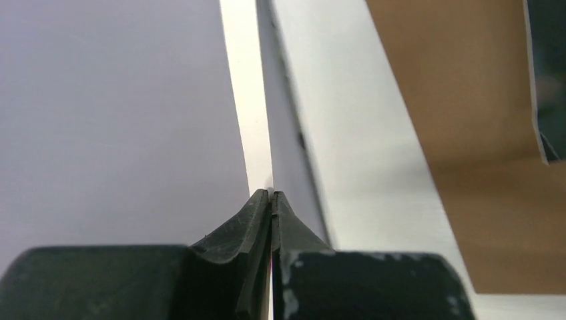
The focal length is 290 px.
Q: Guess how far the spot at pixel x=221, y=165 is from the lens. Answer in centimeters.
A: Looks like 30.2cm.
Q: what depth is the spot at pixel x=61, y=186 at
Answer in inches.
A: I'd say 7.6in.
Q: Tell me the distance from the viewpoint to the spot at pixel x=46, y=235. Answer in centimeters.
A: Approximately 18.3cm.
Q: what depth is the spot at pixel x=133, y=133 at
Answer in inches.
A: It's about 9.4in away.
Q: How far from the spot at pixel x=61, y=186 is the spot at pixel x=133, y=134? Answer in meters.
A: 0.065m or so.
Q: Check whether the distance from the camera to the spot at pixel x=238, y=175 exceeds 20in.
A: No
